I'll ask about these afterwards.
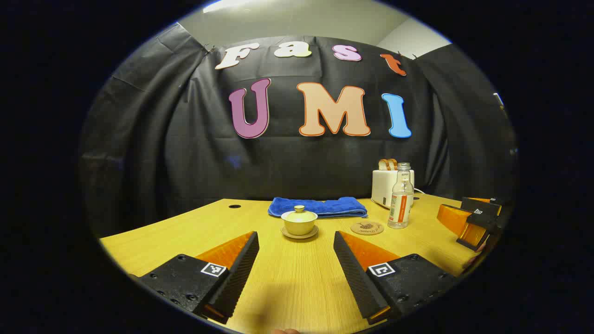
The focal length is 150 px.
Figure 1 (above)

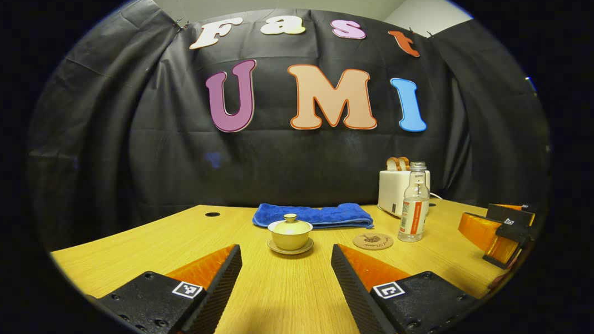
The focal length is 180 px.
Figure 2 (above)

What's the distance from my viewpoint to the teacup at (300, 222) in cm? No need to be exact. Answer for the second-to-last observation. 29 centimetres
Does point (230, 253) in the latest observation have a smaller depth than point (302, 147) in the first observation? yes
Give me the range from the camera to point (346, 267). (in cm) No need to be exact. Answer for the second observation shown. 10 centimetres
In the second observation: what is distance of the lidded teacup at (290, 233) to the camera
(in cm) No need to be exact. 28 centimetres
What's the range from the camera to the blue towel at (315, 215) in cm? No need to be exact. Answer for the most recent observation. 45 centimetres
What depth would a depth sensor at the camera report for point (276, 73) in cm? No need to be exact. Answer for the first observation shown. 61 centimetres
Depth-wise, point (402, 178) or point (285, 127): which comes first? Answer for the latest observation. point (402, 178)
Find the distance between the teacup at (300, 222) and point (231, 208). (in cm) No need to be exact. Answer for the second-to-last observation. 38 centimetres
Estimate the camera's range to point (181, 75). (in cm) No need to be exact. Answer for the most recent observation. 62 centimetres
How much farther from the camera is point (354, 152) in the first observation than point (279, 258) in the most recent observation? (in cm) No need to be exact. 35 centimetres
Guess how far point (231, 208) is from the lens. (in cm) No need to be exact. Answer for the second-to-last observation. 54 centimetres
